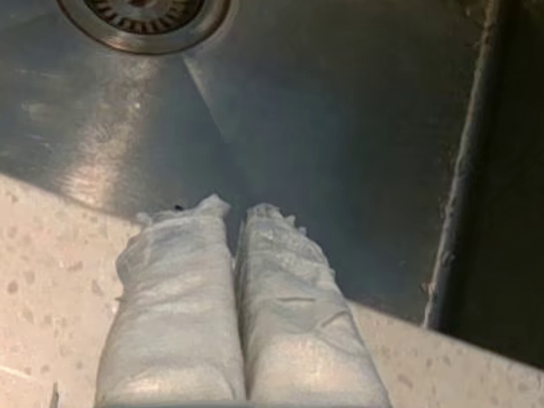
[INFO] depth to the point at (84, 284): 0.235 m
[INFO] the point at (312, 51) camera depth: 0.587 m
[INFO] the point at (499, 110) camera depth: 0.588 m
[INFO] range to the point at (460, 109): 0.593 m
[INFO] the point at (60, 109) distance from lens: 0.521 m
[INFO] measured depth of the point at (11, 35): 0.537 m
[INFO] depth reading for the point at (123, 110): 0.531 m
